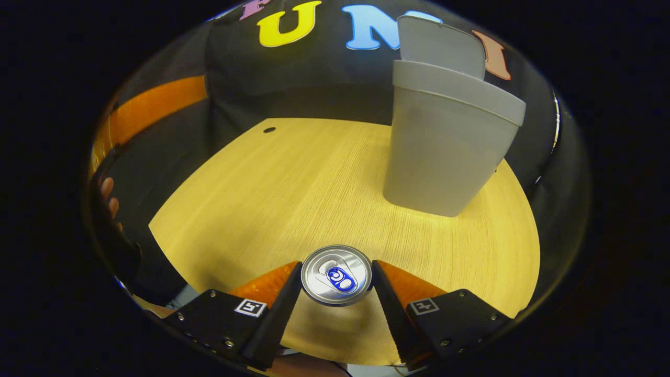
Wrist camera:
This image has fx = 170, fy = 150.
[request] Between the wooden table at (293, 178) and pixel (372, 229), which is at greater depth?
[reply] The wooden table at (293, 178) lies farther out.
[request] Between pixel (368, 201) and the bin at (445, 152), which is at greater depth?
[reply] Pixel (368, 201) lies farther out.
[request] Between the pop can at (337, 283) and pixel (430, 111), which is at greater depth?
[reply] Pixel (430, 111) lies farther out.
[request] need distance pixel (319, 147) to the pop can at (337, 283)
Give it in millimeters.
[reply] Around 419 millimeters, point to point.
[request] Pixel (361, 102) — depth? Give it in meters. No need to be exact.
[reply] That's 0.53 meters.
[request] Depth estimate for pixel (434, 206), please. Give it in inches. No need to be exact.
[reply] That's 11 inches.
